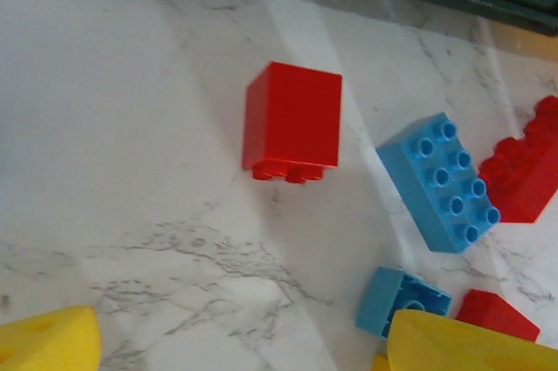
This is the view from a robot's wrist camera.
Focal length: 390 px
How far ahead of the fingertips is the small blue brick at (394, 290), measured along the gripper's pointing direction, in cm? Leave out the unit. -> 6.5
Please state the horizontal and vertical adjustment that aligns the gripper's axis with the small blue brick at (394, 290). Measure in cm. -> 6.6 to the right and 4.5 down
